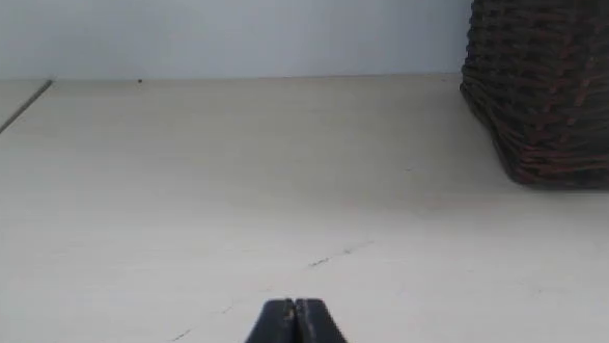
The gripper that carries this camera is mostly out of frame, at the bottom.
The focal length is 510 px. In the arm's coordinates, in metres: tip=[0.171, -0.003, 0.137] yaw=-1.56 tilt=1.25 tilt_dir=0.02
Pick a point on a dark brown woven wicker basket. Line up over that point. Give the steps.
Dark brown woven wicker basket: at (550, 88)
Going straight down, the gripper lands: below the picture
Error right in the picture ~ 0.198 m
Error up in the picture ~ 0.291 m
Picture right, in the arm's axes = (cos(yaw), sin(yaw)) = (cos(-1.56), sin(-1.56)) = (0.011, -1.000)
Picture up, in the arm's axes = (-sin(yaw), cos(yaw)) = (1.000, 0.011)
Move = error right * picture right + error up * picture up = 0.198 * (0.011, -1.000) + 0.291 * (1.000, 0.011) = (0.293, -0.195) m
Target = tip + move = (0.171, -0.003) + (0.293, -0.195) = (0.464, -0.198) m
Length of the move = sqrt(0.293**2 + (-0.195)**2) = 0.352 m
Lined up to begin with (within 0.02 m)? 0.352 >= 0.02, so no
